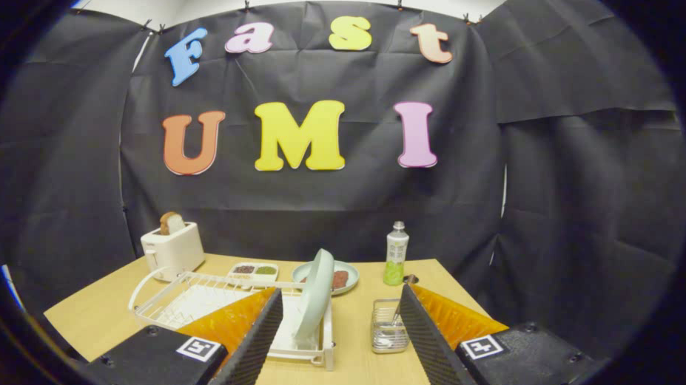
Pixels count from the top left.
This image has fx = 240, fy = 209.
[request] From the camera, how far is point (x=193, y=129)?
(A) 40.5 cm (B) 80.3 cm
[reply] B
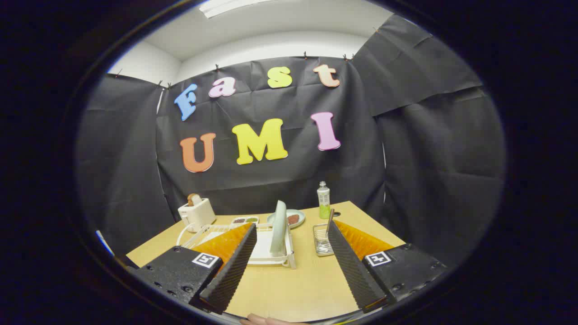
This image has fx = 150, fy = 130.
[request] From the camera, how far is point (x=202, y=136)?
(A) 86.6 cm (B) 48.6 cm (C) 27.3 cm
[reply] A
